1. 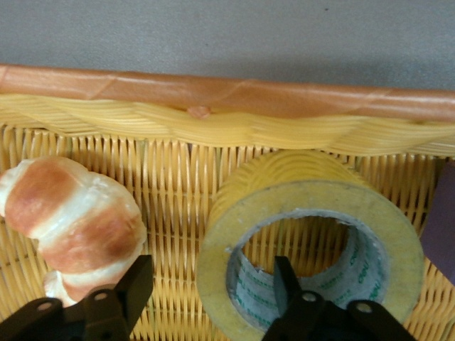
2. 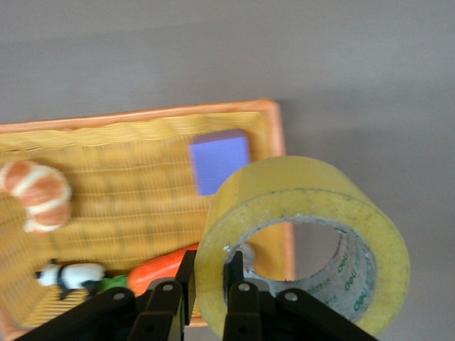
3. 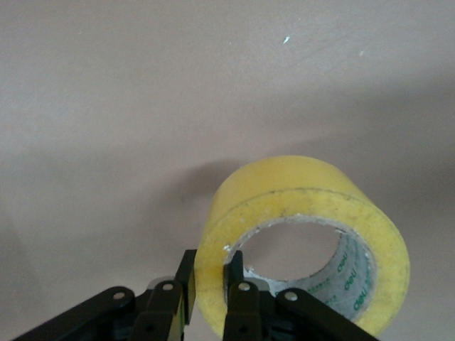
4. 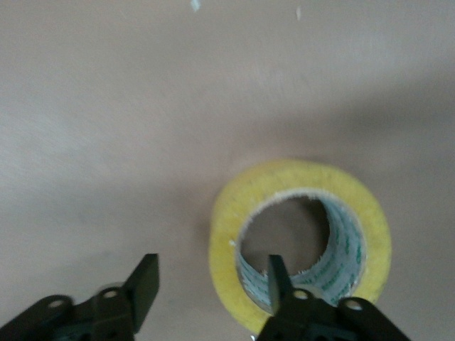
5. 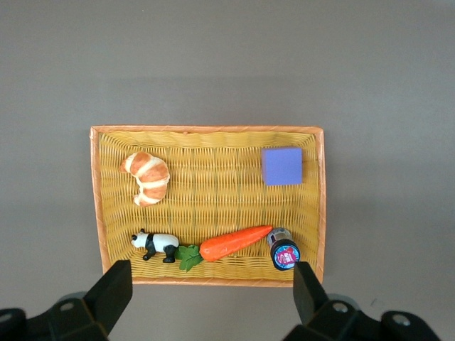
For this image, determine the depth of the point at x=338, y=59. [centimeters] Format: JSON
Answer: {"result_cm": 50.6}
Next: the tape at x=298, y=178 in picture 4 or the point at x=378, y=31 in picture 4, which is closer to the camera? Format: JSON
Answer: {"result": "tape at x=298, y=178 in picture 4"}
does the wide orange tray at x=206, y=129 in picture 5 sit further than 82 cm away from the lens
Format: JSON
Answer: {"result": false}
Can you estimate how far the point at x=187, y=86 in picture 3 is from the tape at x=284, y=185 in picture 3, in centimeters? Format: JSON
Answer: {"result_cm": 15.0}
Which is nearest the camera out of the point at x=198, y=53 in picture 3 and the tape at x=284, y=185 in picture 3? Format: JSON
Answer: {"result": "tape at x=284, y=185 in picture 3"}
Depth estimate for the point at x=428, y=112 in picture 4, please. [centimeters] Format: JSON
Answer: {"result_cm": 19.8}
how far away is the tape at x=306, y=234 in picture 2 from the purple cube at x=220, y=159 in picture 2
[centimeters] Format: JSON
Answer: {"result_cm": 19.1}
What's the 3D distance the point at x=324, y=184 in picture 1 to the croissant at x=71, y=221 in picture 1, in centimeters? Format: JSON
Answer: {"result_cm": 12.1}
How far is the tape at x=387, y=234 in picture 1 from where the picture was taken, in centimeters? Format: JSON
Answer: {"result_cm": 12.5}
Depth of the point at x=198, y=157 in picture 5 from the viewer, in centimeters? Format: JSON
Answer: {"result_cm": 52.5}
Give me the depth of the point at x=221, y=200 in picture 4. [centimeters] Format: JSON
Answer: {"result_cm": 19.3}
